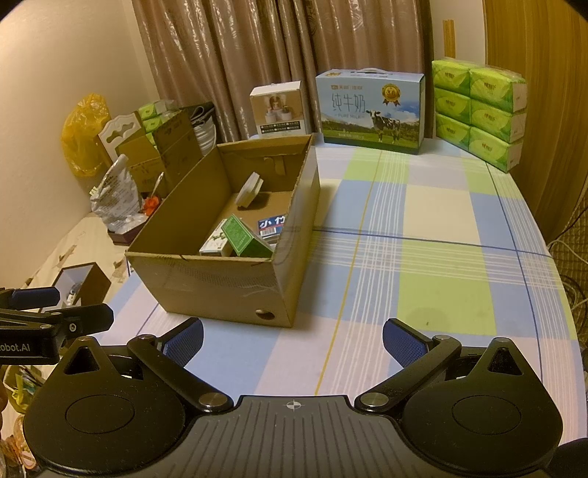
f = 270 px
Find the distance between the surface at x=444, y=147 and the camera. Use centimetres. Leave out the unit. Answer: 65.4
What is the distance between the surface at x=488, y=231 and the surface at x=155, y=191, measured point to point in centimetres? Leave out the unit. Answer: 131.2
So how far away from us is the surface at x=319, y=168 in this picture in centimetres? Leave out the unit. Answer: 65.2
What's the distance from my viewpoint to the surface at x=517, y=169 in centimetres? Leave out the unit. Answer: 63.8
